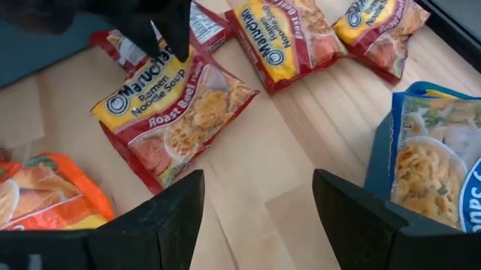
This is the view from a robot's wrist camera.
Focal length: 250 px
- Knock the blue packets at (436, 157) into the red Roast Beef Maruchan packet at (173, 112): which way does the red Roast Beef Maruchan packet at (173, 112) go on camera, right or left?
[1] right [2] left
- [2]
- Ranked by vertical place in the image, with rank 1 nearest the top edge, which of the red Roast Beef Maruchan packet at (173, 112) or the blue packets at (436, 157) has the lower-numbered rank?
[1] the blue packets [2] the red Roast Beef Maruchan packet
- [2]
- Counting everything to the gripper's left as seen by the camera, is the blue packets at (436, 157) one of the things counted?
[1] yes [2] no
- [2]
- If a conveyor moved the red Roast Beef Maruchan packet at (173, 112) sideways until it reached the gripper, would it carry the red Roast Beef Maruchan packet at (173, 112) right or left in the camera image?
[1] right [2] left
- [1]
